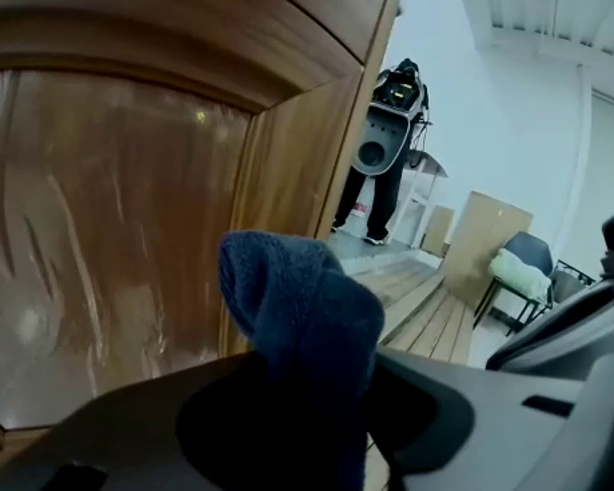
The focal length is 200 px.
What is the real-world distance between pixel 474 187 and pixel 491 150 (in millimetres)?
415

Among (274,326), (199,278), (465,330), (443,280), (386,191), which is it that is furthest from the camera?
(443,280)

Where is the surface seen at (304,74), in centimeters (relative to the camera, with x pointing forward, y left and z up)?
(7.3, 0.2, 7.5)

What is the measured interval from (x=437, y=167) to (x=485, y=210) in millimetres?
645

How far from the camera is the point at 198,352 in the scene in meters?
0.106

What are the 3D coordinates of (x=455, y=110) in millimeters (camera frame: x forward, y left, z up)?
(1525, -1487, 1392)

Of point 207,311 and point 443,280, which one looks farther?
point 443,280

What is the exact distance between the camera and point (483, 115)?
1.359 metres

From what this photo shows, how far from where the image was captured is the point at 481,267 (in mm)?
1432

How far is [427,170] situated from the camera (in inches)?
60.05

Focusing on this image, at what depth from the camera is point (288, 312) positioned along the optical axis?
0.226 feet

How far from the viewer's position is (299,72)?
71 millimetres

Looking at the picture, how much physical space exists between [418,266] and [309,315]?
1.792 m

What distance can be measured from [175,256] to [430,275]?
5.742 ft

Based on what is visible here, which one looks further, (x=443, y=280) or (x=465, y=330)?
(x=443, y=280)

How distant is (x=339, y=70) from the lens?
3.20 inches

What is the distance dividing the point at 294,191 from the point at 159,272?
7.2 centimetres

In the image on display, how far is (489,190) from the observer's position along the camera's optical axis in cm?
142.7

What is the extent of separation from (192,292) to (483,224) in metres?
2.152

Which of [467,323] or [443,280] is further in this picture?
[443,280]

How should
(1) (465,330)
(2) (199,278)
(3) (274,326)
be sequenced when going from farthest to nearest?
(1) (465,330)
(2) (199,278)
(3) (274,326)

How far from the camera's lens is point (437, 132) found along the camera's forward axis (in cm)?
167.9

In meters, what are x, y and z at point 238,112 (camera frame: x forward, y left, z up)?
(0.070, 0.028, 0.053)
